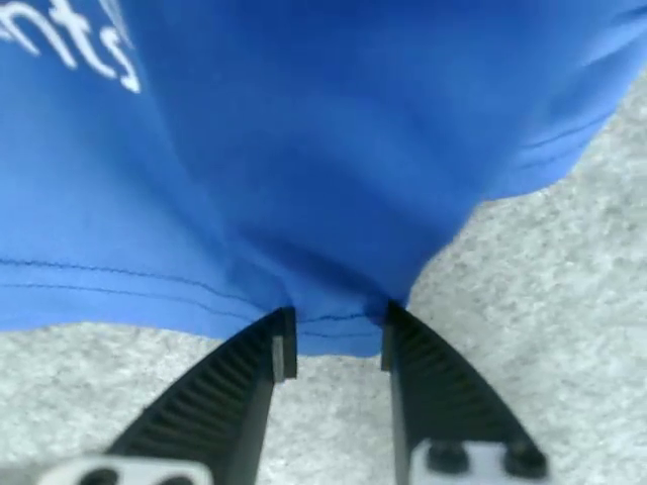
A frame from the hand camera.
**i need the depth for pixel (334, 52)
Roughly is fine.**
11 centimeters or so.

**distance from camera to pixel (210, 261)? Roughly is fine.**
Roughly 13 centimeters.

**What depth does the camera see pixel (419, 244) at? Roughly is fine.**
Approximately 13 centimeters.

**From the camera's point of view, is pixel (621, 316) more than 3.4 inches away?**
yep

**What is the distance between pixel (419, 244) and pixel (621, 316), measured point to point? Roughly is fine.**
9 centimeters

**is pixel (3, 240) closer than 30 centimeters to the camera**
yep

